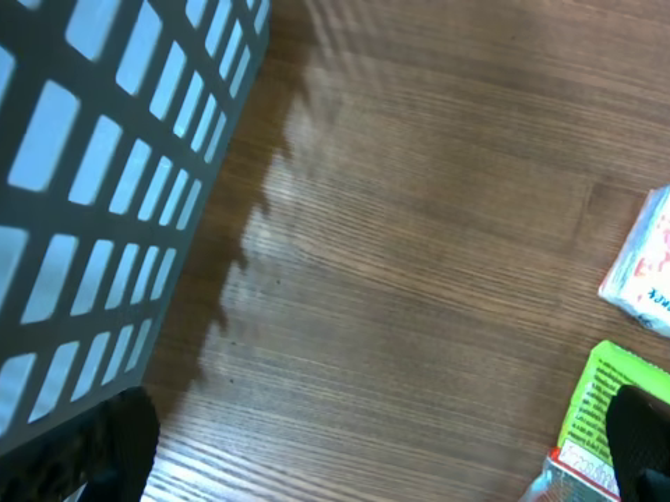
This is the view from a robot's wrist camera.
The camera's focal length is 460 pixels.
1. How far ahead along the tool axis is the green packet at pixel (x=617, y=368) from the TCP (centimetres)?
Close to 12.9 cm.
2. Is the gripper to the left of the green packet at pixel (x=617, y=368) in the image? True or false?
true
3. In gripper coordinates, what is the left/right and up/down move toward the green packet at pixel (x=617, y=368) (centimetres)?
Move 13.2 cm to the right and 9.9 cm down.
